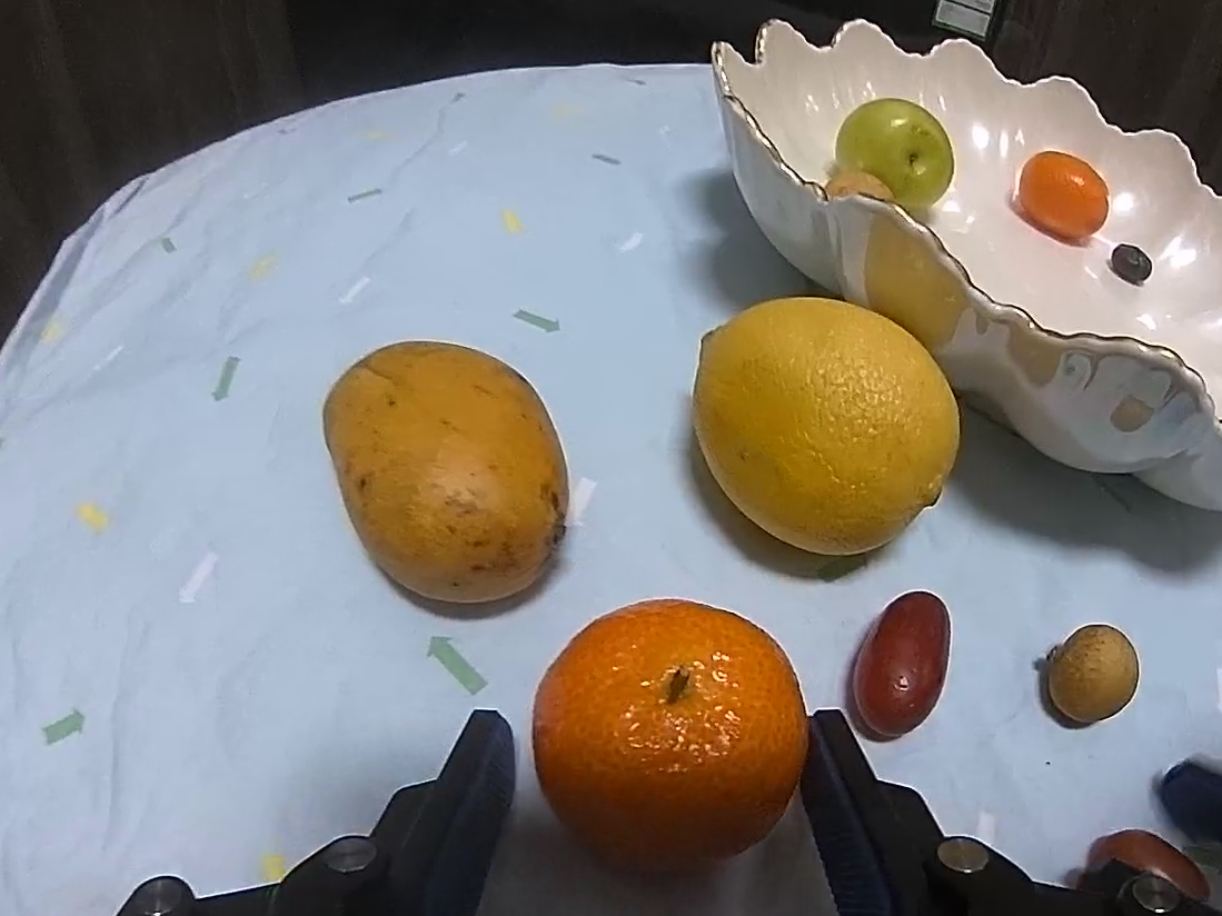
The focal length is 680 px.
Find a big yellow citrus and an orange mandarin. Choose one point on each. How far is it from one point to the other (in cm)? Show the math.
Big yellow citrus: at (825, 425), depth: about 12.5 cm
Orange mandarin: at (669, 730), depth: about 9.6 cm
Gap in the image plane: about 5.8 cm
Depth gap = 12.5 - 9.6 = 2.9 cm
Total distance = sqrt(gap in the image plane^2 + depth gap^2) = sqrt(5.8^2 + 2.9^2) = 6.5 cm
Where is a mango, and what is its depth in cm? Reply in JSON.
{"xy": [444, 469], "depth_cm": 12.3}
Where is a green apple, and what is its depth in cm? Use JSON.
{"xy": [894, 149], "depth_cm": 21.1}
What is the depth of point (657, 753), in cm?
9.5
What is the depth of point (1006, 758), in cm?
13.1
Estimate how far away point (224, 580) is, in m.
0.138
